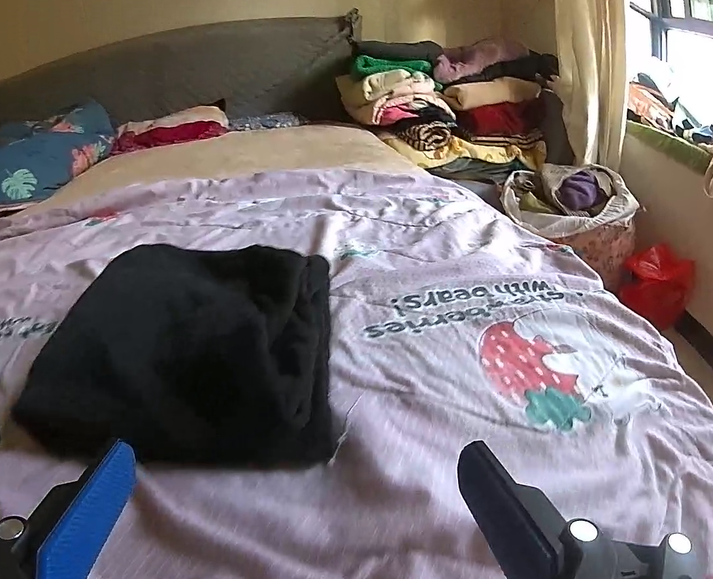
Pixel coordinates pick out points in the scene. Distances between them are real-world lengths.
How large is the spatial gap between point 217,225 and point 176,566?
0.481 metres

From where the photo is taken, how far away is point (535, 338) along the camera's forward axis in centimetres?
32.3

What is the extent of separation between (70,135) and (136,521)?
1.403m

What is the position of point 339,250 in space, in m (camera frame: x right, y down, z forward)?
(-0.020, -0.046, 0.474)

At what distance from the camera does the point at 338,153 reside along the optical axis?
3.581 feet

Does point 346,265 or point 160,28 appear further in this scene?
point 160,28

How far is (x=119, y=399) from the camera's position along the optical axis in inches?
7.22

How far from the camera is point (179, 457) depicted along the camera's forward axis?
19.1 cm

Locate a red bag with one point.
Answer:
(657, 283)

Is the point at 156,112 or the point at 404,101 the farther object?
the point at 156,112

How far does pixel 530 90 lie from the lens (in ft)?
5.247

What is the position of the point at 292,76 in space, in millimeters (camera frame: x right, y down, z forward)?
(-287, -1098, 1834)

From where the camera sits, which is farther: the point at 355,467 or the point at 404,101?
the point at 404,101

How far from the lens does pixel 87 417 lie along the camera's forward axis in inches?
6.89

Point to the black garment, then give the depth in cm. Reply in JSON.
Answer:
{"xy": [196, 362], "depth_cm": 20.4}

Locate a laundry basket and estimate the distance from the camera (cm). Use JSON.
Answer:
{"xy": [575, 205], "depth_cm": 127.5}

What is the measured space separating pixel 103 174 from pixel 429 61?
140.0 cm

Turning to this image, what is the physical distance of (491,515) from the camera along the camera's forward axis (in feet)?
0.265

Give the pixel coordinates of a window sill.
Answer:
(683, 146)

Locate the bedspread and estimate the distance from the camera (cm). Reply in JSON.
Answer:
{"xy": [366, 559], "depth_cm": 15.4}

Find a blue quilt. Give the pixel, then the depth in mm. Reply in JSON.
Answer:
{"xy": [39, 166], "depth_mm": 885}

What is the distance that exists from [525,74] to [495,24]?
0.882 meters

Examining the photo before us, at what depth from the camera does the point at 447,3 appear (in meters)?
2.000
